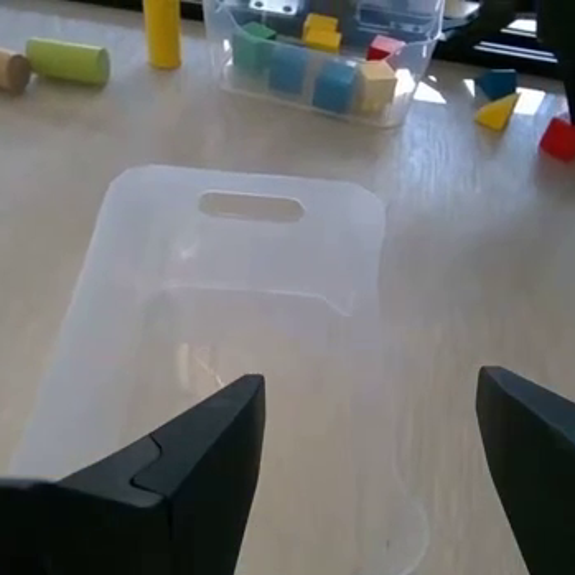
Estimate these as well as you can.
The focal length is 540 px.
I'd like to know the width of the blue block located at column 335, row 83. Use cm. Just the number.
3.4

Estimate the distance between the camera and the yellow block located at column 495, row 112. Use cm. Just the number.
48.5

